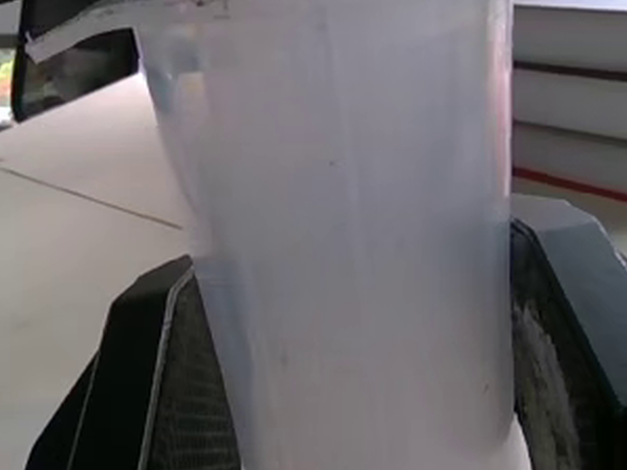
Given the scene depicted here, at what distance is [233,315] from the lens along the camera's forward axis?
86mm

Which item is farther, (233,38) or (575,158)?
(575,158)

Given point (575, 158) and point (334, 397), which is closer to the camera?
point (334, 397)

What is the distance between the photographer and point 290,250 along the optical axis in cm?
8.0

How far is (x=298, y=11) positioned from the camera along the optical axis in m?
0.07

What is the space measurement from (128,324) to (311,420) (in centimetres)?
2.2

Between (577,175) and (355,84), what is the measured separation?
42.5 cm

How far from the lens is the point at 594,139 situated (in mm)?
456

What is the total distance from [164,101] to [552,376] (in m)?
0.04

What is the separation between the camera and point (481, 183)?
0.270ft

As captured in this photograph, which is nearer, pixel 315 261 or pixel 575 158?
pixel 315 261

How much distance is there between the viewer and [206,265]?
86 millimetres

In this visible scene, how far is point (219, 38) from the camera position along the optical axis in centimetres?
7.4

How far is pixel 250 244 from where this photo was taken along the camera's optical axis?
8.2cm

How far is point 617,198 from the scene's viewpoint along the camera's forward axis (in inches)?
17.68

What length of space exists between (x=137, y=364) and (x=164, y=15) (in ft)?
0.11

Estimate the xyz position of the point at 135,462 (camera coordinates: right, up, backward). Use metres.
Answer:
(-0.014, -0.018, -0.063)

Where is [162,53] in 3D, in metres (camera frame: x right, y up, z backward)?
(-0.014, 0.017, -0.078)

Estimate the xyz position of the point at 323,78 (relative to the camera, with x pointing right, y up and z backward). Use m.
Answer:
(0.001, 0.014, -0.074)
